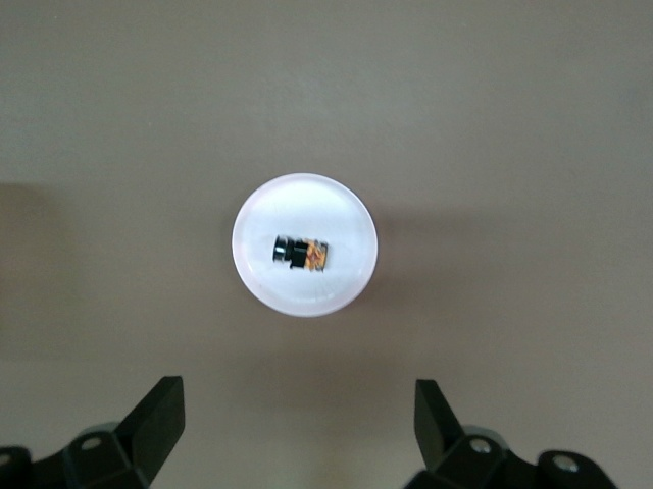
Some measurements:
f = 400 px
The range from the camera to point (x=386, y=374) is 54 cm.
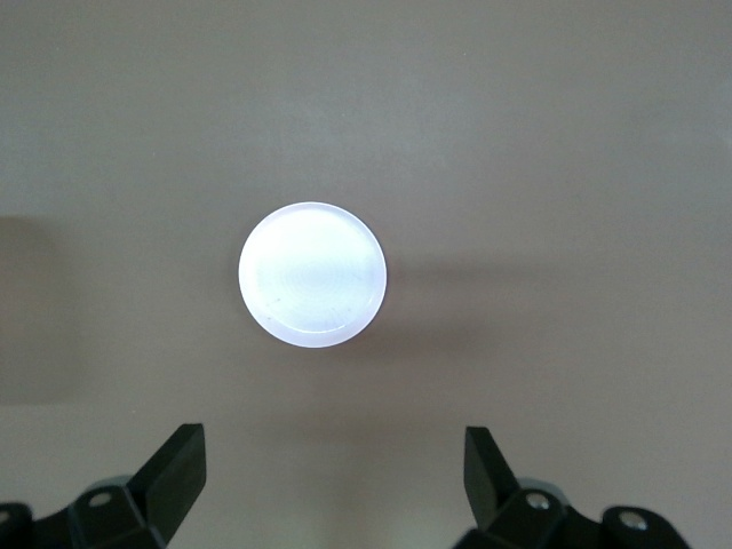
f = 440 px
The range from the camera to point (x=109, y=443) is 61 cm.
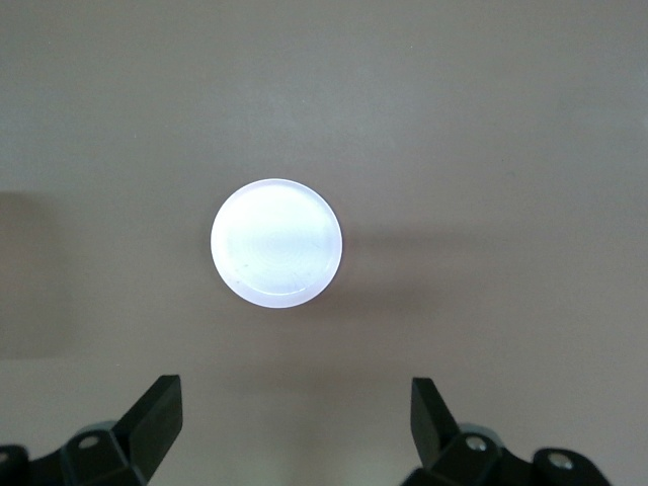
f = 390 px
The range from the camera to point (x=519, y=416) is 59 cm.
